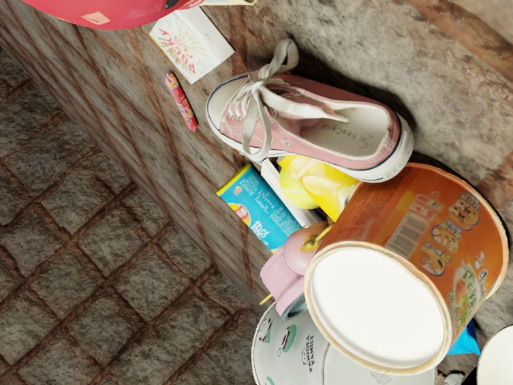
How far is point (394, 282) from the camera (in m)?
0.453
